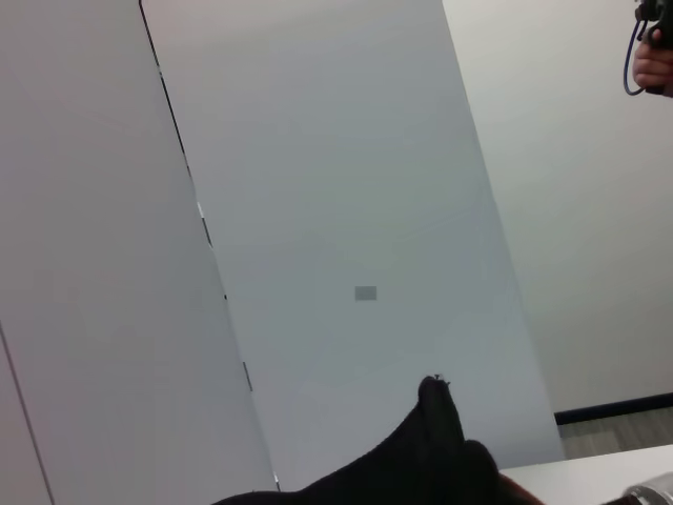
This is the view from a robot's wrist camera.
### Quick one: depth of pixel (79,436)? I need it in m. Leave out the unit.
0.565

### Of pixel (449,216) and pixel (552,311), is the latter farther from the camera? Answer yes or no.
Yes

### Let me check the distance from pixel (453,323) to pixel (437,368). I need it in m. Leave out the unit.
0.067

